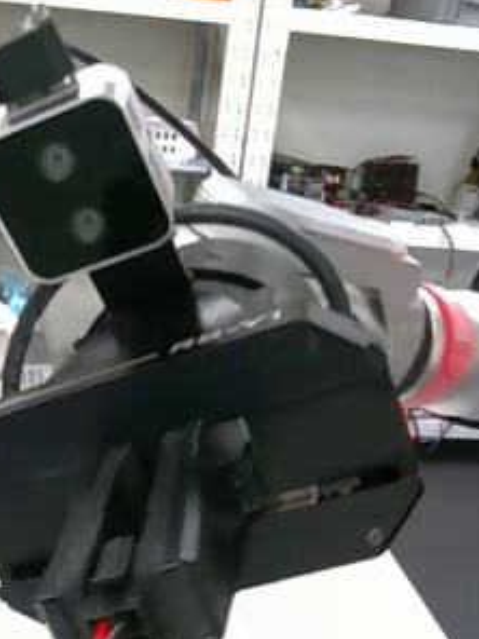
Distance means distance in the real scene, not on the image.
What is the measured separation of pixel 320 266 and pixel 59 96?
0.089 meters

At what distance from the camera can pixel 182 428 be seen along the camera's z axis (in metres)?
0.208

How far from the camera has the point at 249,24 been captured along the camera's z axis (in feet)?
8.086

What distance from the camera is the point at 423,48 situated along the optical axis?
121.41 inches

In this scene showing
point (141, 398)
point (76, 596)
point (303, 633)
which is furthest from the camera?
point (303, 633)

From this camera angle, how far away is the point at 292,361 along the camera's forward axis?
203 mm

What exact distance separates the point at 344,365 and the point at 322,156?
2959mm

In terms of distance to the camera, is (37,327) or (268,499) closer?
(268,499)

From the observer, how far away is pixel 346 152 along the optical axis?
3.116 metres

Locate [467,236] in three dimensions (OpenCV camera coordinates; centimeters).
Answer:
(72.1, -25.4, 287.3)

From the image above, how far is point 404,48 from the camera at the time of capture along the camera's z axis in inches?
120.89

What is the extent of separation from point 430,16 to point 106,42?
3.226 feet

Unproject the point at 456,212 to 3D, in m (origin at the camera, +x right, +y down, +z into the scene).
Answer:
(0.743, -0.358, 3.120)

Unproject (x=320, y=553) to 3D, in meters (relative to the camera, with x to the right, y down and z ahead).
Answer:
(0.021, 0.059, 0.212)

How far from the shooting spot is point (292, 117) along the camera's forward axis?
3.033 metres

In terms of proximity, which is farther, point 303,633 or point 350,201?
point 350,201

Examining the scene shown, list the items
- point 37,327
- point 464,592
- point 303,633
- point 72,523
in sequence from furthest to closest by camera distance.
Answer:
point 464,592 → point 303,633 → point 37,327 → point 72,523

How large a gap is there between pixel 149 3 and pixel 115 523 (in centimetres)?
239.1

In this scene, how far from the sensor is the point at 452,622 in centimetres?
217.2

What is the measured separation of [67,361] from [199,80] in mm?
2680

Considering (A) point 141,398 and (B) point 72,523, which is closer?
(B) point 72,523

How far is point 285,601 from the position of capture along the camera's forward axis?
87.1 centimetres

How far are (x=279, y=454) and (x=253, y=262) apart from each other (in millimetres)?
73
